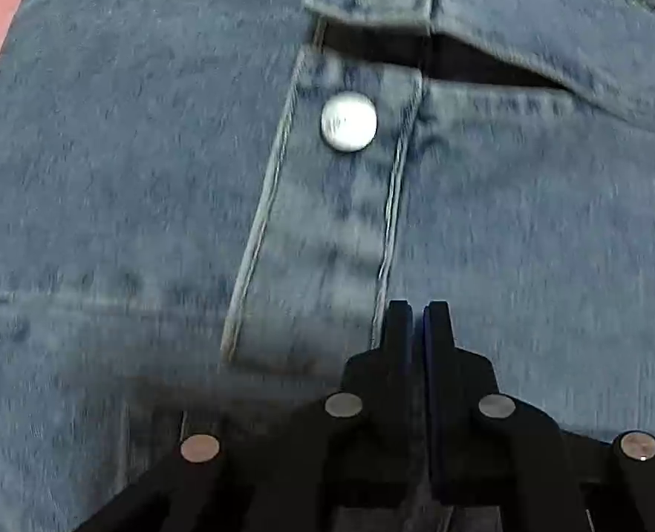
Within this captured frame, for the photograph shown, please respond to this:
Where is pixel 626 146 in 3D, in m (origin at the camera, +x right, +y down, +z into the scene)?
(0.102, -0.039, 0.128)

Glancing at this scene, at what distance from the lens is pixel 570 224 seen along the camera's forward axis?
0.407 ft

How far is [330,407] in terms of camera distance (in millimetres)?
79

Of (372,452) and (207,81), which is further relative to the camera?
(207,81)

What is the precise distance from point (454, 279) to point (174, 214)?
83 millimetres

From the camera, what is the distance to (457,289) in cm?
12.2

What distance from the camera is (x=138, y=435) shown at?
11.4 cm

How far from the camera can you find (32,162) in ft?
0.45

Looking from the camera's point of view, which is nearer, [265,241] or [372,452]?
[372,452]

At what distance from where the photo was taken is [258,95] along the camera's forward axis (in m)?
0.14

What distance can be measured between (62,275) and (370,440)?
108 mm

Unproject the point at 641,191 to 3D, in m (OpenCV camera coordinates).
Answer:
(0.104, -0.023, 0.124)

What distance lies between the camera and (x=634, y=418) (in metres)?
0.11

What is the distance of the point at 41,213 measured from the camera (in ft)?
0.43

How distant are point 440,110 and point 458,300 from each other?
5.8 centimetres

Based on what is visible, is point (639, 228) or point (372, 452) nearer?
point (372, 452)
